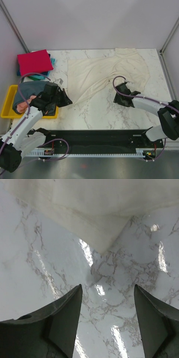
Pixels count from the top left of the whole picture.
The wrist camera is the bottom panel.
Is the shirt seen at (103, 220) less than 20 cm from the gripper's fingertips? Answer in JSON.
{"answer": true}
